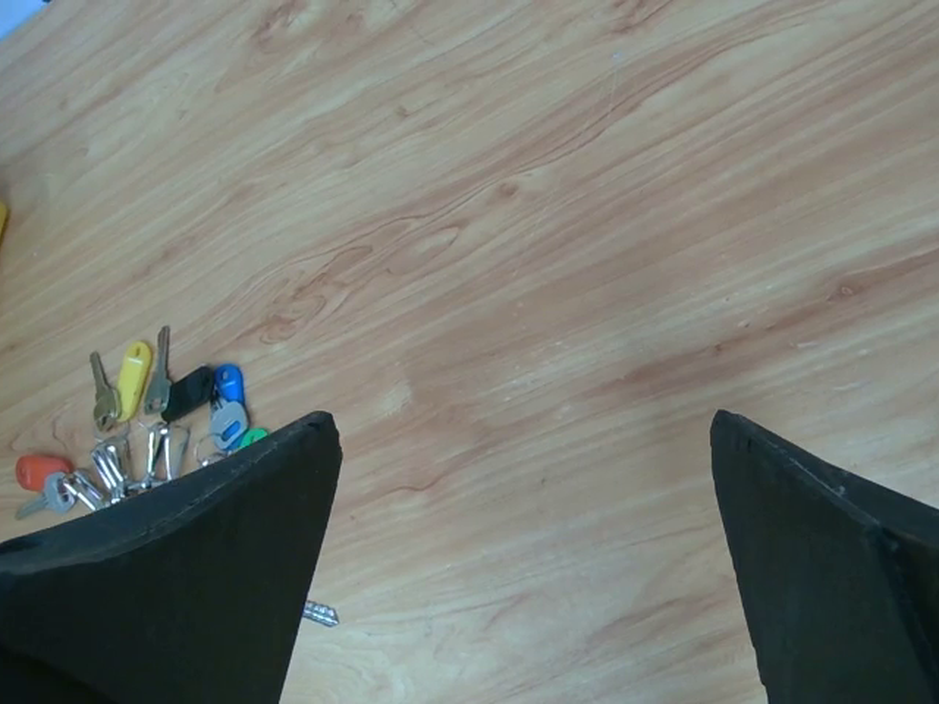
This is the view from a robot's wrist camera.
Along the gripper's pointing direction, the black-tagged key at (191, 389) lies ahead of the fingertips by 5 inches.
From the fingertips, the distance to the red-tagged key at (35, 465) comes to 15 inches.
The lateral correction needed for the black-tagged key at (191, 389) is to the left.
